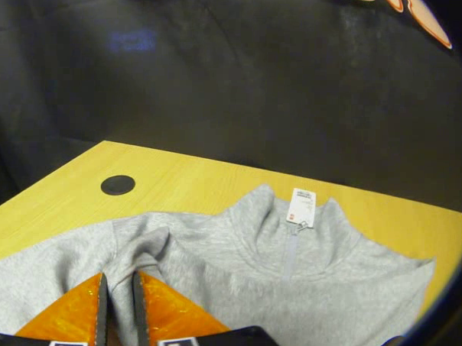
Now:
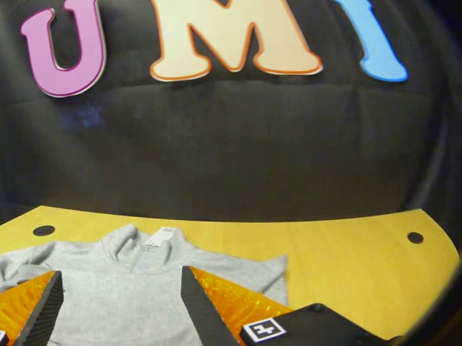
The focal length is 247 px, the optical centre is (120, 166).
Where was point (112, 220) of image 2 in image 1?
[218, 170]
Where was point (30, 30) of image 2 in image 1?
out of view
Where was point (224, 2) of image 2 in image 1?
out of view
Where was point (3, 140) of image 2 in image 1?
[51, 58]
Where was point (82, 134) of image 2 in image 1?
[183, 42]
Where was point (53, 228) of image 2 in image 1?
[131, 181]
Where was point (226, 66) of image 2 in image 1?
out of view
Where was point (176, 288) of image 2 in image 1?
[341, 303]
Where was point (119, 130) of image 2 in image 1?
[246, 40]
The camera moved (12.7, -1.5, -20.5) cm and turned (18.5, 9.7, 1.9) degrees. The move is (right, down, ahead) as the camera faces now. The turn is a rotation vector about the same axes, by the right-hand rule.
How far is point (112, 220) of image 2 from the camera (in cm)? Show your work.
In image 1: (218, 170)
Lens distortion: too large to triangulate
Estimated depth ≈ 62.4 cm
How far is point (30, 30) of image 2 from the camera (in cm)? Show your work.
In image 1: out of view, so can't triangulate
Estimated depth ≈ 57.2 cm
